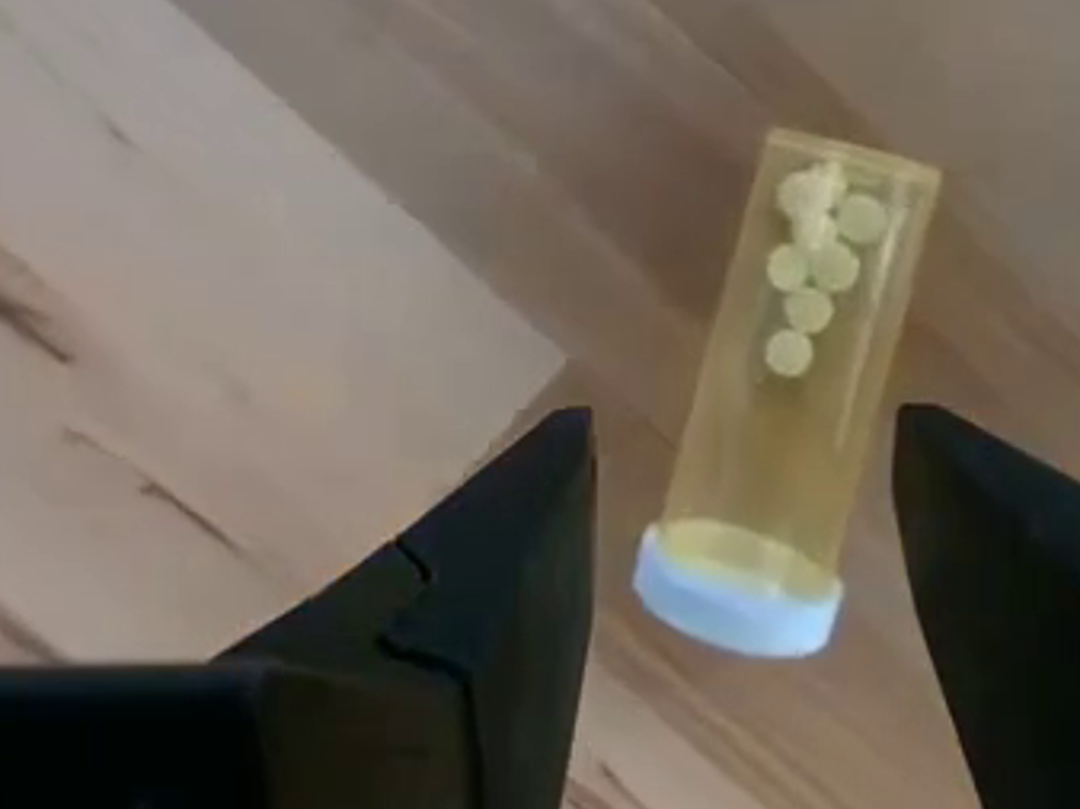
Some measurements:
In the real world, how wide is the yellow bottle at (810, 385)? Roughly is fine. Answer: Around 25 mm
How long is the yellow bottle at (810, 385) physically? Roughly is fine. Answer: Around 68 mm
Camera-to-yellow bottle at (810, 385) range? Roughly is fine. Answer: Around 139 mm
